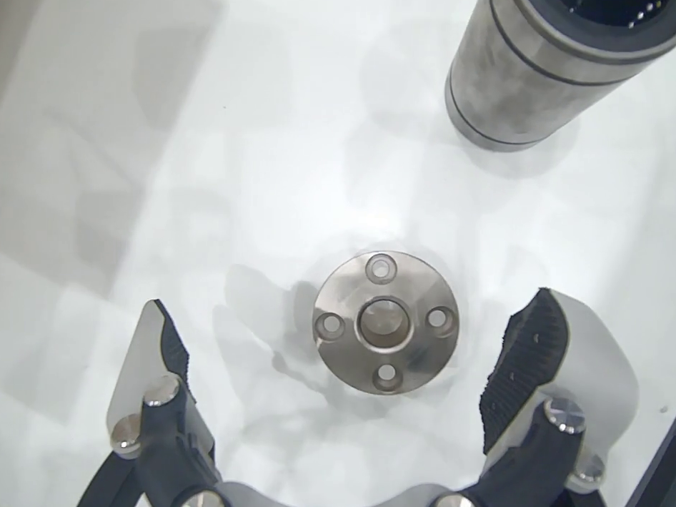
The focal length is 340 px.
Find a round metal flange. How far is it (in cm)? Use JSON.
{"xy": [387, 330], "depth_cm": 12.9}
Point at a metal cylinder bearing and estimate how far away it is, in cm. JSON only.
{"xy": [569, 28], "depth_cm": 7.3}
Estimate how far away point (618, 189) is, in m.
0.14
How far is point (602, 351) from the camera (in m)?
0.08
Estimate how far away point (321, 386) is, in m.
0.16
